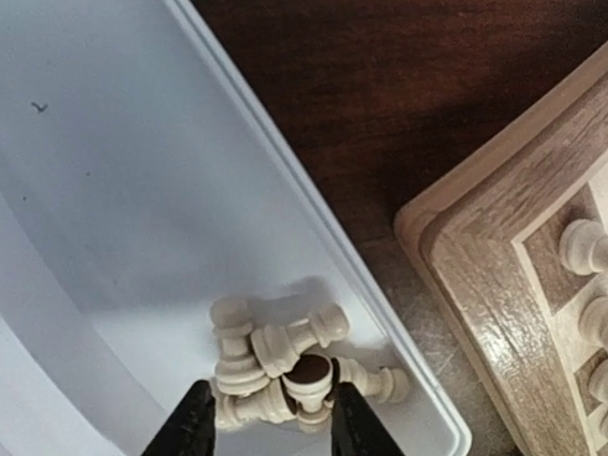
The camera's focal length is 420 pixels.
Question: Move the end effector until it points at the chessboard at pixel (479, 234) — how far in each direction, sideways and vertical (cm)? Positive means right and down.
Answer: (5.5, -3.3)

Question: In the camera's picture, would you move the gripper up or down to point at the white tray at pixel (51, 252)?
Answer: up

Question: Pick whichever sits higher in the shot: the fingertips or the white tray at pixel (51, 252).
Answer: the white tray at pixel (51, 252)

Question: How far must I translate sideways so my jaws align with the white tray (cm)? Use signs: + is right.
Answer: -7.1

